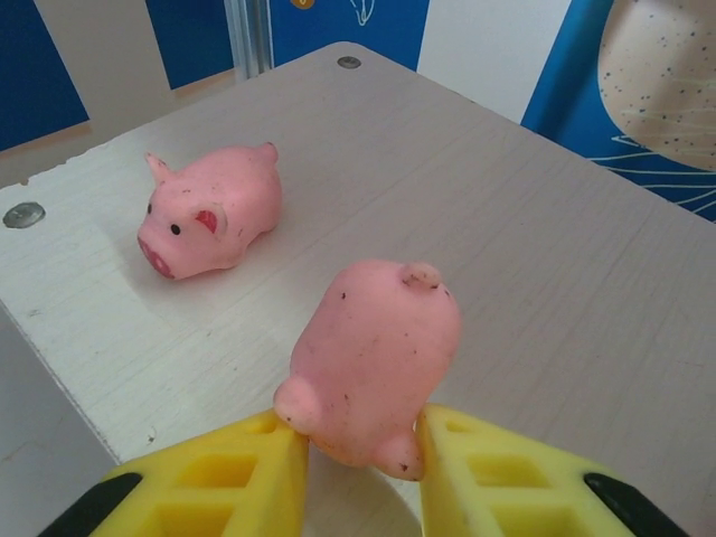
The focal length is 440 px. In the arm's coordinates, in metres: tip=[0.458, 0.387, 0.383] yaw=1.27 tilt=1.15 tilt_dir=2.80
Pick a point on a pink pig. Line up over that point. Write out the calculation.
Pink pig: at (375, 358)
Where the gripper would land: (362, 425)
Gap right in the image ≈ 0.000 m
Gap up in the image ≈ 0.003 m
Image right, in the arm's axes = (cos(yaw), sin(yaw)) = (cos(1.27), sin(1.27)) = (0.296, 0.955)
Image up, in the arm's axes = (-sin(yaw), cos(yaw)) = (-0.955, 0.296)
Move = gap right × image right + gap up × image up = 0.000 × (0.296, 0.955) + 0.003 × (-0.955, 0.296) = (-0.003, 0.001) m
Goal = tip + move = (0.458, 0.387) + (-0.003, 0.001) = (0.455, 0.388) m
Distance to move = √((-0.003)² + 0.001²) = 0.003 m
Lined up before moving (within 0.02 m)? 0.003 < 0.02, so yes
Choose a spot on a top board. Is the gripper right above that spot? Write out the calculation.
Top board: at (526, 270)
Where the gripper would land: (362, 425)
Gap right in the image ≈ 0.056 m
Gap up in the image ≈ 0.059 m
Image right, in the arm's axes = (cos(yaw), sin(yaw)) = (cos(1.27), sin(1.27)) = (0.296, 0.955)
Image up, in the arm's axes = (-sin(yaw), cos(yaw)) = (-0.955, 0.296)
Move = gap right × image right + gap up × image up = 0.056 × (0.296, 0.955) + 0.059 × (-0.955, 0.296) = (-0.040, 0.071) m
Goal = tip + move = (0.458, 0.387) + (-0.040, 0.071) = (0.418, 0.458) m
Distance to move = √((-0.040)² + 0.071²) = 0.081 m
Lined up (within 0.02 m)? 0.081 ≥ 0.02, so no
